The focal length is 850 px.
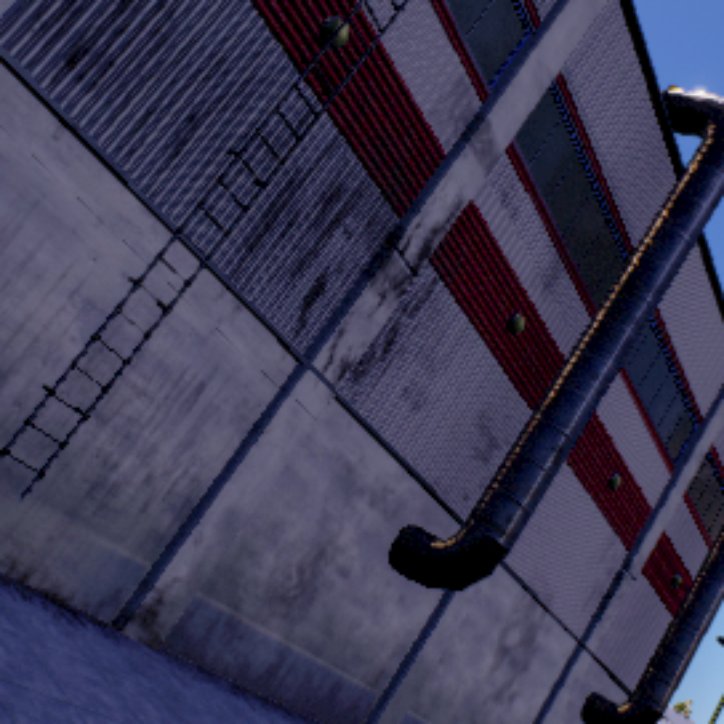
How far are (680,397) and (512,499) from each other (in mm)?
11231

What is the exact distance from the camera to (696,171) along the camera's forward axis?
1869 centimetres

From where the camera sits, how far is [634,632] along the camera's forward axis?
2893 centimetres

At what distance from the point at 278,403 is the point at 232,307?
1931mm

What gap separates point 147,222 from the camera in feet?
36.2

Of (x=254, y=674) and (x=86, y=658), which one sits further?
(x=254, y=674)

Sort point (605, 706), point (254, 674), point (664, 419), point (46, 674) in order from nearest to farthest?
point (46, 674)
point (254, 674)
point (664, 419)
point (605, 706)

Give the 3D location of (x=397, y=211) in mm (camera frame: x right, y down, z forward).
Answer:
(596, -2615, 14440)

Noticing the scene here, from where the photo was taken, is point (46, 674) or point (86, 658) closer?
point (46, 674)

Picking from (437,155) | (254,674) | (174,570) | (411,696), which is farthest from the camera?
(411,696)

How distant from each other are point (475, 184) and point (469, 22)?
9.26ft

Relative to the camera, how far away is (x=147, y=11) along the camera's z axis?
32.8 ft

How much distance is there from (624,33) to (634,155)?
2.95 metres

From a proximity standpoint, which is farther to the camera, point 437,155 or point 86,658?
point 437,155

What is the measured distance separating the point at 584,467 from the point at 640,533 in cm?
528

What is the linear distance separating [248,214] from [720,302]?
17.6 m

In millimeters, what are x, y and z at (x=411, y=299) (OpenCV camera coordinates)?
(865, -1190, 15470)

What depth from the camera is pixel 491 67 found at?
1513 centimetres

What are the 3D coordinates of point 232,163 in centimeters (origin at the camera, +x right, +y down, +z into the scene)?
(-177, -274, 1132)

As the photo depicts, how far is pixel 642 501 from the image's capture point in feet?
85.5

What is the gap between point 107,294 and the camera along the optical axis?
36.0ft

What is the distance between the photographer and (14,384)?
1047 cm

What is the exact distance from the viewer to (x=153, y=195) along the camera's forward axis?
10940mm
